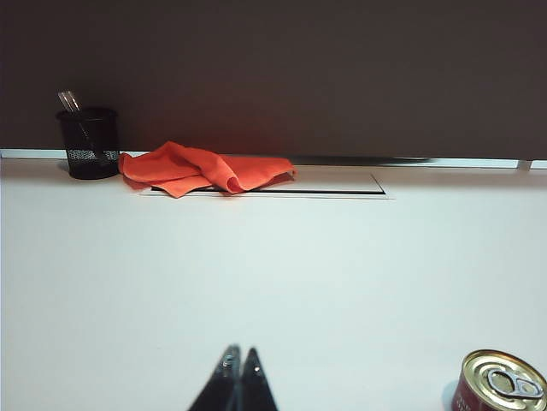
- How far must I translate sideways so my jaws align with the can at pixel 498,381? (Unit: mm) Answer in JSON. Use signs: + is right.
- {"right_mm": 151}
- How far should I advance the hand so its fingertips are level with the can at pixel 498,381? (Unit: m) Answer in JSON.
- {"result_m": 0.104}
